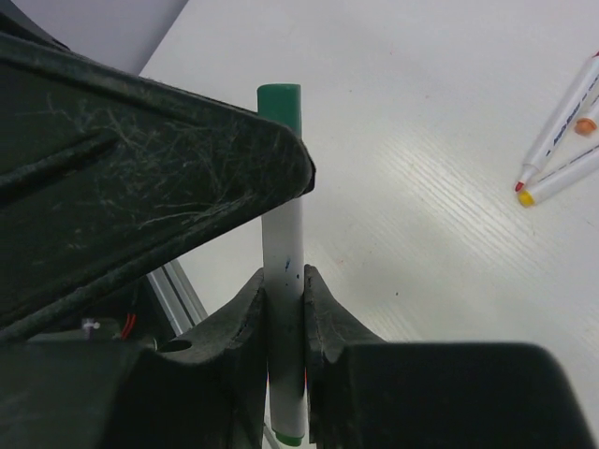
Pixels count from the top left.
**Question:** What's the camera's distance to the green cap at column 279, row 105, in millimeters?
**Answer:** 98 millimeters

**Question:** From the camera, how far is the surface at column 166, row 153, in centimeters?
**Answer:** 6.8 centimeters

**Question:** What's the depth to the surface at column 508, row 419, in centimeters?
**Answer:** 3.0 centimeters

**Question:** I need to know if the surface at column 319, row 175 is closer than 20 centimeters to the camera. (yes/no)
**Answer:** No

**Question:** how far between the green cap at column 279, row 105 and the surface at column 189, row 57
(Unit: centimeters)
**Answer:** 47.8 centimeters

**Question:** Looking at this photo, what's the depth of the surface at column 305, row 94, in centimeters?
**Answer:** 39.2 centimeters

